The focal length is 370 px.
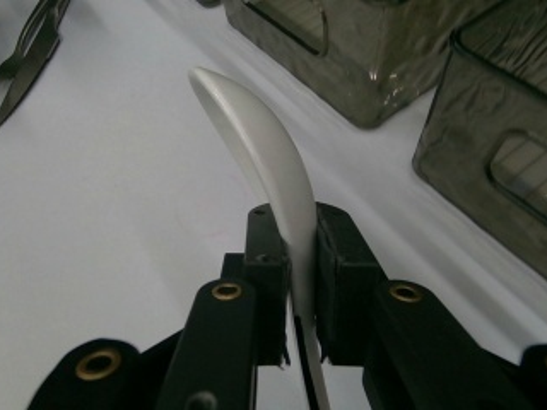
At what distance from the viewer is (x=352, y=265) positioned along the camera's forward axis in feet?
0.238

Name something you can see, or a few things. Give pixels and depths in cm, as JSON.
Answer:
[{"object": "white spoon", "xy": [258, 158], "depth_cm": 9.1}]

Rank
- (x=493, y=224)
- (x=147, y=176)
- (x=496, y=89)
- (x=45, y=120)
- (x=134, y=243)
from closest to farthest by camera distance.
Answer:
(x=496, y=89), (x=493, y=224), (x=134, y=243), (x=147, y=176), (x=45, y=120)

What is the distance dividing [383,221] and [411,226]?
13 mm

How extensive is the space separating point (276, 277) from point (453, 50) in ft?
0.363

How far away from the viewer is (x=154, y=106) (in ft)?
0.795

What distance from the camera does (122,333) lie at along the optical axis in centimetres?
17.2

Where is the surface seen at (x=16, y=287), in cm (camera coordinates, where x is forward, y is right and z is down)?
(19.0, -13.6, 4.4)

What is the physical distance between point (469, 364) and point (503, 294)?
130 mm

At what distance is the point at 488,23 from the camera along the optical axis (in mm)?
140

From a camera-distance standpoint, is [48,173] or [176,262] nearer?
[176,262]

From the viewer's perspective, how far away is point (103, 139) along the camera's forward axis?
234mm

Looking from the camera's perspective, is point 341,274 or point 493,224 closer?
point 341,274

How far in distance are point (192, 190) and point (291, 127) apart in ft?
0.225

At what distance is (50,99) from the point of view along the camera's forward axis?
0.260 m

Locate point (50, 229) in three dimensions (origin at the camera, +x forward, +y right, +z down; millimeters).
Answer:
(205, -127, 14)

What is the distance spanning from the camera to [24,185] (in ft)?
0.734

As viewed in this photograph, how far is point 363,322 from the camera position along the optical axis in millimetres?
74
